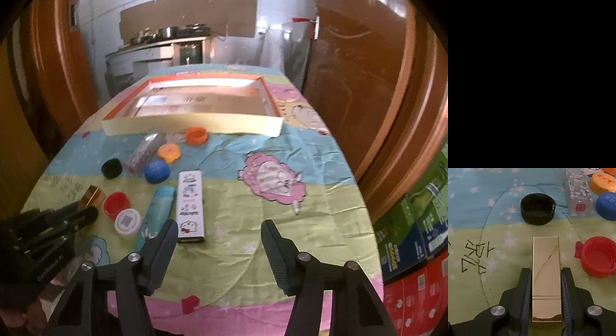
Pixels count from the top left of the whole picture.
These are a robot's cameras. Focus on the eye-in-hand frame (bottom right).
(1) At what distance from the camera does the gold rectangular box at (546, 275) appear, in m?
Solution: It's roughly 0.113 metres from the lens.
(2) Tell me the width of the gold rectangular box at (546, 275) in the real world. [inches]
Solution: Best guess: 0.7 inches.
